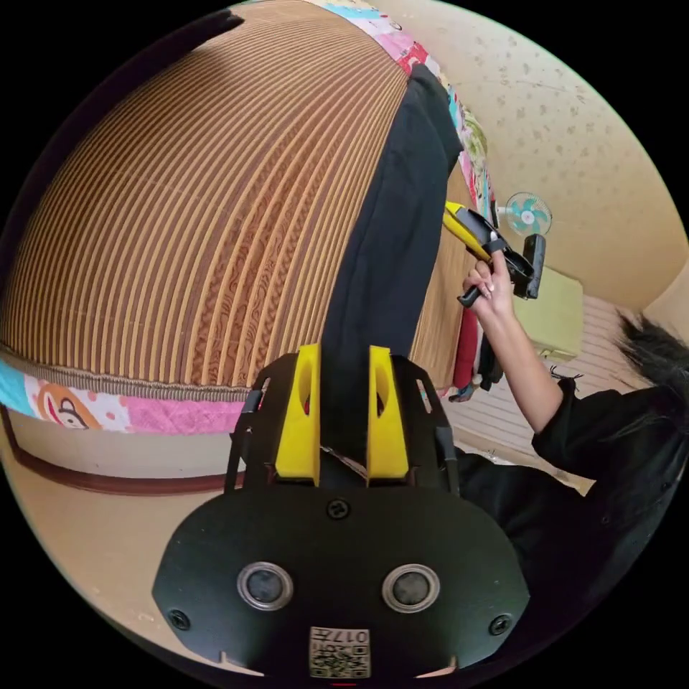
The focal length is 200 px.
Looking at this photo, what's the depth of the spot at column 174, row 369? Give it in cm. 11.8 centimetres or so.
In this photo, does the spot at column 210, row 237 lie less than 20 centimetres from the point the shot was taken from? yep
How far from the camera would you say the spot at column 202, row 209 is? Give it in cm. It's 10.4 centimetres away.
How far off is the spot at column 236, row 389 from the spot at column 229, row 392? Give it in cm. The distance is about 0.7 centimetres.
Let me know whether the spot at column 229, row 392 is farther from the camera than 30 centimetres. nope
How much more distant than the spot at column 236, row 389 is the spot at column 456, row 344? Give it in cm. Something like 49.4 centimetres.
